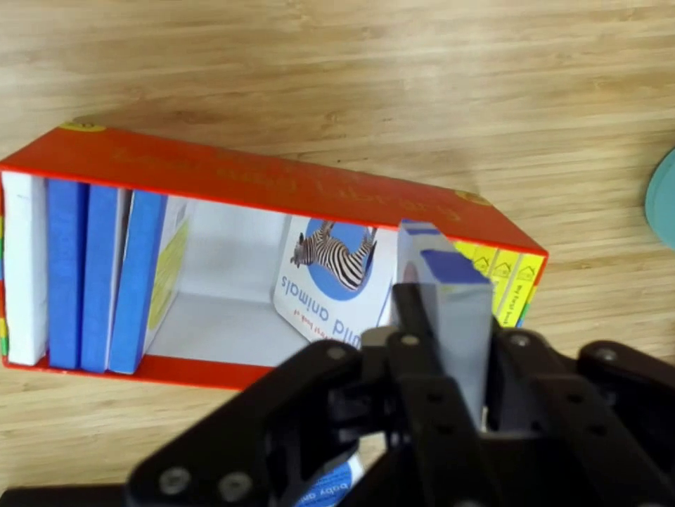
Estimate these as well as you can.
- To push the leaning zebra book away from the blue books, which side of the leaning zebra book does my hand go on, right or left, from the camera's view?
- left
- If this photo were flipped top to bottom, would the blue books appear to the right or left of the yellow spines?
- left
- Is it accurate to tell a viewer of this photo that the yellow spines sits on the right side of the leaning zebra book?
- yes
